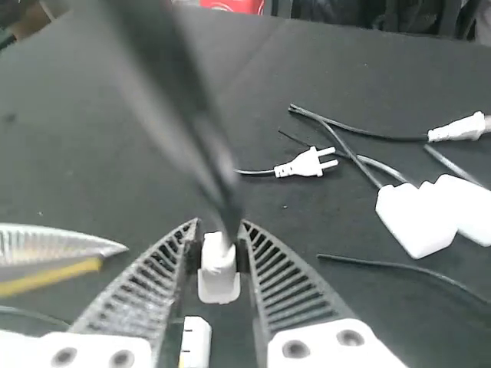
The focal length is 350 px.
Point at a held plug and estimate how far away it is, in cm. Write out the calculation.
Pixel: (217, 268)
Endpoints: (199, 268), (236, 266)
Size in the image = √((236 − 199)² + (268 − 266)²) = 37 px
Real size ≈ 1.3 cm
Distance = focal length × real size ÷ size in the image = 350 × 1.3 ÷ 37 = 12.3 cm
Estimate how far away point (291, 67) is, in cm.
39.2
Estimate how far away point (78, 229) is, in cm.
31.4
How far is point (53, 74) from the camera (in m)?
0.493
